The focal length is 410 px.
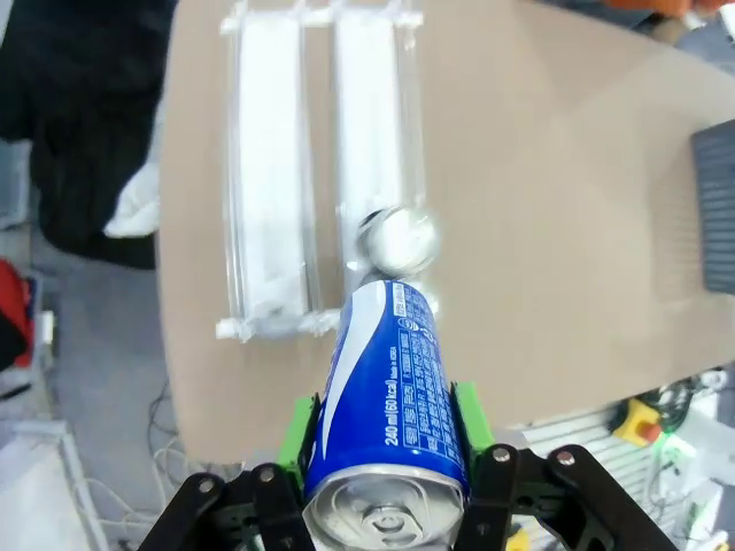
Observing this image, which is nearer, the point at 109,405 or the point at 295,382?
the point at 295,382

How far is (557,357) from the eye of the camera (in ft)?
1.707

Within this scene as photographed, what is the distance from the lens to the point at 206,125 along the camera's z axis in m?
0.423

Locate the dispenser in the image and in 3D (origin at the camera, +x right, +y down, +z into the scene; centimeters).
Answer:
(269, 206), at (-11.8, -10.1, 44.0)

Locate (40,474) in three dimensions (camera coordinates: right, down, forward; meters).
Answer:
(-1.215, 0.643, 1.049)

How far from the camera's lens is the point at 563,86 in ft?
1.599

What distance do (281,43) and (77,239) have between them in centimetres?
72.9

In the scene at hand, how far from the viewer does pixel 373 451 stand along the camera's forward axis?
0.332ft

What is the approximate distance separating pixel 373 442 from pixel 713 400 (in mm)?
1057

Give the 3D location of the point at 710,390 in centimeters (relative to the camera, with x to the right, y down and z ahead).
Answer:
(78.7, 22.0, 73.4)

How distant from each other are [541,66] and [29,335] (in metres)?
1.556

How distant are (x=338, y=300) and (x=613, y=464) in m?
0.692

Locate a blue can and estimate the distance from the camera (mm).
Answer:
[392, 390], 122 mm

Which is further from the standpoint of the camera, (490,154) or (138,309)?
(138,309)

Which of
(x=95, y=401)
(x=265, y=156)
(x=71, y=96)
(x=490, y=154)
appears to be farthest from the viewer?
(x=95, y=401)

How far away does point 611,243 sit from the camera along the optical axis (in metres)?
0.520

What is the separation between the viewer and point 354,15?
432 mm

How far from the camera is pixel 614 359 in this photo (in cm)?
53.8

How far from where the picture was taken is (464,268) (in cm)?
48.8
